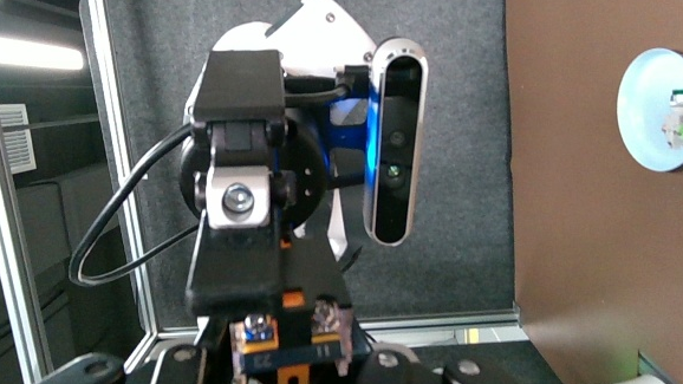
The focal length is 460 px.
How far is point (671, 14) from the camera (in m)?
0.67
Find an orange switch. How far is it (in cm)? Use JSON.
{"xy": [291, 362], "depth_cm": 10.3}
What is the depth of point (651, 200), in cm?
74.0
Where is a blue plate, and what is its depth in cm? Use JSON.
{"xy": [652, 114], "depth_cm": 69.8}
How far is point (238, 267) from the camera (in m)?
0.10
